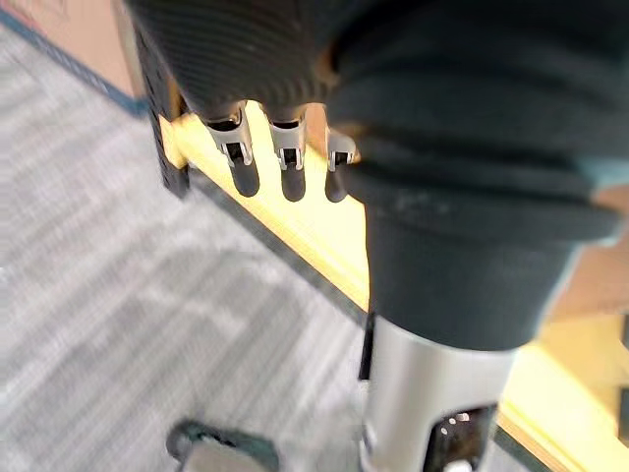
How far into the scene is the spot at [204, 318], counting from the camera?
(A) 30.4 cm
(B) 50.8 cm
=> B
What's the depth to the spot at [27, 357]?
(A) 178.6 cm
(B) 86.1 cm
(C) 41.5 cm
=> C
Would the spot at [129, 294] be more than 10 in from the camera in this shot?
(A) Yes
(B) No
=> A
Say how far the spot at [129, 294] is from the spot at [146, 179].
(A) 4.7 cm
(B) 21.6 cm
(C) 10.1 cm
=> B
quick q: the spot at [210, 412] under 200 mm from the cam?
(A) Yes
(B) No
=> B
